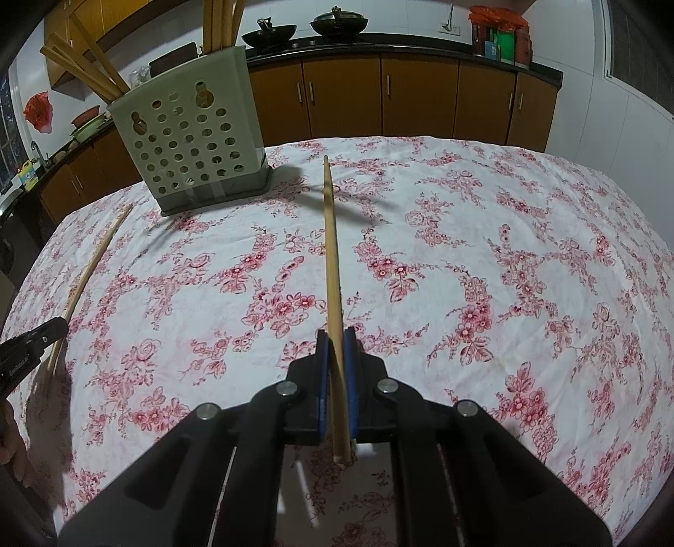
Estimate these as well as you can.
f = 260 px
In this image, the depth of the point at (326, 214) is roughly 19.5 centimeters.
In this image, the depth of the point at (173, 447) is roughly 4.5 centimeters.
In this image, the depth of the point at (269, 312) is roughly 15.0 centimeters.
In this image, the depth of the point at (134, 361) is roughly 12.9 centimeters.
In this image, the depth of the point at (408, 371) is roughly 12.0 centimeters.
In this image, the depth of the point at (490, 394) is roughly 10.5 centimeters.
